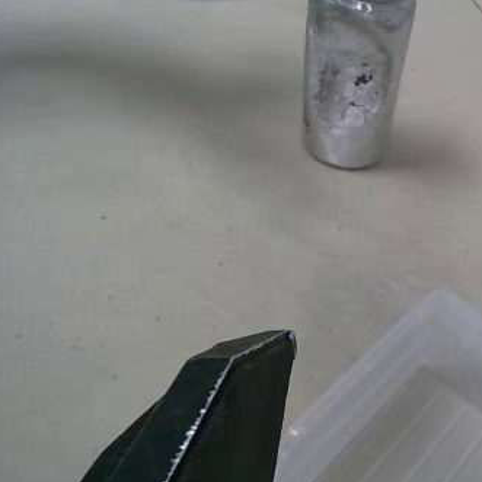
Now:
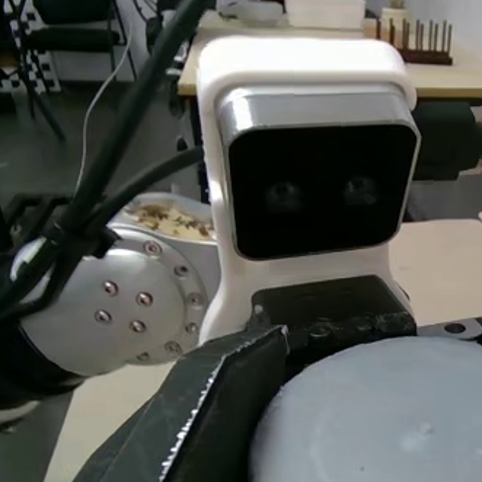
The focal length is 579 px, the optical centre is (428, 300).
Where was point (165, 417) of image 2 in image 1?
on the gripper
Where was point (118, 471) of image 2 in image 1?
on the gripper
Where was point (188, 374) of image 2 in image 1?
on the gripper
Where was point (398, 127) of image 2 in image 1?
moved
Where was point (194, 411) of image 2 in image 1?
on the gripper
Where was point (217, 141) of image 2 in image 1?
out of view
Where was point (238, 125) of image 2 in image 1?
out of view
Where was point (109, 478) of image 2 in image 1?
on the gripper
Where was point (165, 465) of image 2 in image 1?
on the gripper
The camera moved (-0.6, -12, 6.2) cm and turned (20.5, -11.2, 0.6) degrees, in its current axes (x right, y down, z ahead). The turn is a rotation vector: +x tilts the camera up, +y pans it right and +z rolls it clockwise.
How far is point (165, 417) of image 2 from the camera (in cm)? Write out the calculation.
Match in image 1: it moves with the camera, so can't triangulate
Depth by eye ≈ 6.4 cm
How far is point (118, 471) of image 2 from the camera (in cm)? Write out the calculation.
Match in image 1: it moves with the camera, so can't triangulate
Depth by eye ≈ 5.9 cm
